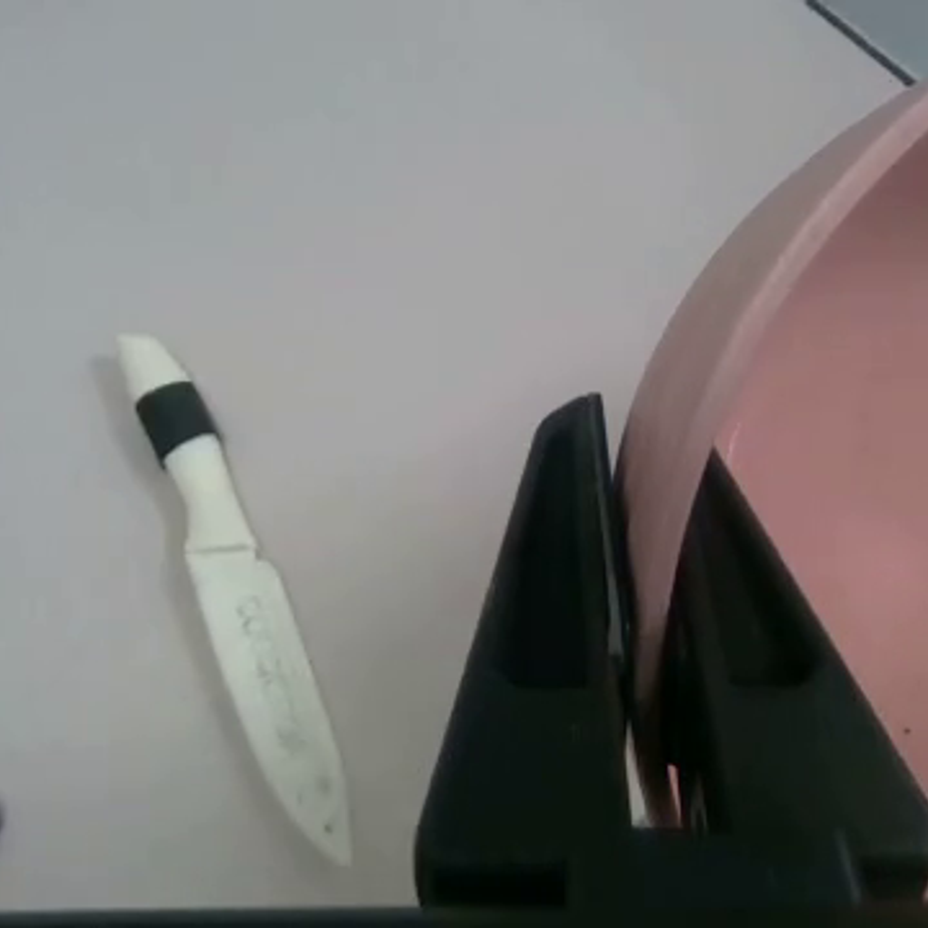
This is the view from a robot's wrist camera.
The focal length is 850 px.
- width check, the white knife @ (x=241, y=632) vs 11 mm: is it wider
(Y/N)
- Y
